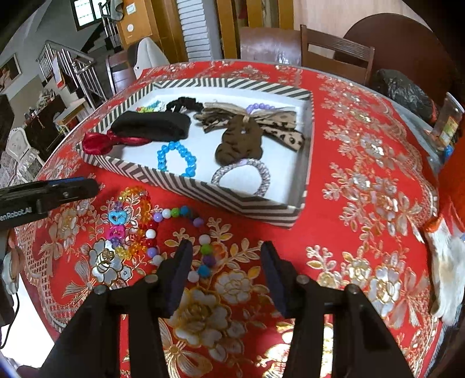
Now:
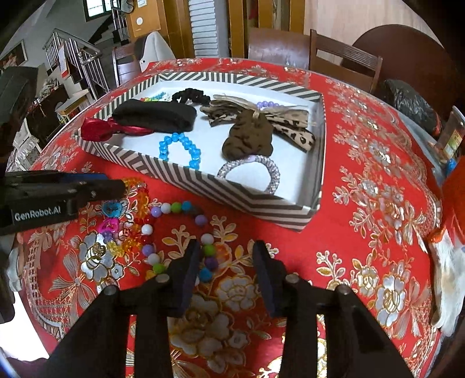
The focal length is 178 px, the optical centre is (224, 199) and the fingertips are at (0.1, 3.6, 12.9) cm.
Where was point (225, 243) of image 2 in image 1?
[221, 243]
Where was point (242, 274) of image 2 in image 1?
[237, 270]
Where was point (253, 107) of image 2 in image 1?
[243, 111]
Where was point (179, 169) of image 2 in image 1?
[176, 178]
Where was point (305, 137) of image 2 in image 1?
[295, 137]
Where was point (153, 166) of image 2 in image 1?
[152, 175]
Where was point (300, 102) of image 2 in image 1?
[291, 101]
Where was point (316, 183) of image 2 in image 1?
[302, 183]
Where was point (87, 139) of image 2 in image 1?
[89, 152]
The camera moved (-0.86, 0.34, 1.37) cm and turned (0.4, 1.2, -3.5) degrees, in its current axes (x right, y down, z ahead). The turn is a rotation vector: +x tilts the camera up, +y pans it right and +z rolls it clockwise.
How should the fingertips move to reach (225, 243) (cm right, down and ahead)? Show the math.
In image 1: (221, 243)
Lens distortion: small
With the camera's turn undone = (221, 243) rotated by (-0.4, -1.2, 3.5) degrees = (215, 244)
Disparity in x = 215 - 225 = -10 px
Pixels from centre = 215 - 224 = -9 px
Depth = (focal length * move right - pixels from centre * move ahead) / disparity = (178 * (-0.86) - (-9) * 1.37) / (-10) = (-153.08 - (-12.33)) / (-10) = -140.75 / (-10) = 14.1 cm
Right of the camera = (x - centre x) * depth / focal length = (225 - 224) * 14.1 / 178 = 0.1 cm
Down from the camera = (y - centre y) * depth / focal length = (243 - 199) * 14.1 / 178 = 3.5 cm
Offset = (right, down, depth) - fingertips = (0.1, 3.5, 14.1) - (0.1, 3.6, 12.9) = (0.0, -0.1, 1.2) cm
Between the fingers? maybe
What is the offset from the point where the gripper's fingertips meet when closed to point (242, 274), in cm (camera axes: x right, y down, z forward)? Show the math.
In image 1: (237, 270)
Lens distortion: small
With the camera's turn undone = (237, 270) rotated by (-0.4, -1.2, 3.5) degrees = (229, 272)
Disparity in x = 229 - 242 = -13 px
Pixels from centre = 229 - 224 = 5 px
Depth = (focal length * move right - pixels from centre * move ahead) / disparity = (178 * (-0.86) - 5 * 1.37) / (-13) = (-153.08 - 6.85) / (-13) = -159.93 / (-13) = 12.3 cm
Right of the camera ~ 1.3 cm
Down from the camera ~ 5.6 cm
Offset = (right, down, depth) - fingertips = (1.3, 5.6, 12.3) - (0.1, 3.6, 12.9) = (1.2, 2.0, -0.6) cm
Between the fingers? maybe
